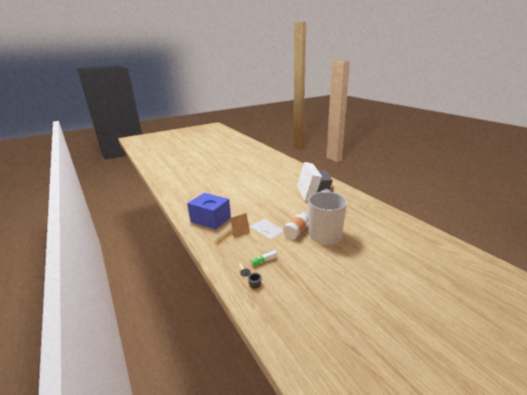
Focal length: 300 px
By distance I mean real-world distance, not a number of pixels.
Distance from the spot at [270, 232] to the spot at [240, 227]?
around 0.082 m
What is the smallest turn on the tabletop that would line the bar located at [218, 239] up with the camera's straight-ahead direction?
around 35°
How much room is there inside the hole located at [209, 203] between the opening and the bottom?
around 0.007 m
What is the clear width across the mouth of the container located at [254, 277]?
around 0.023 m
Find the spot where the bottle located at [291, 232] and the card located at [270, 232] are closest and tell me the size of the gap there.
around 0.016 m
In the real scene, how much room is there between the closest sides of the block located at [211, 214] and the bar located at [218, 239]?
around 0.041 m
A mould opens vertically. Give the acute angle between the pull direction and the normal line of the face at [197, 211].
around 90°
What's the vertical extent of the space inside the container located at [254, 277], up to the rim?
around 0.016 m
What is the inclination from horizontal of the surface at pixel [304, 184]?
around 75°
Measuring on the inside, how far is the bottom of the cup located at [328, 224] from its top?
around 0.102 m
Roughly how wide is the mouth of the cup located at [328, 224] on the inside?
around 0.093 m
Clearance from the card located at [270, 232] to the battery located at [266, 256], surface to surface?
around 0.067 m
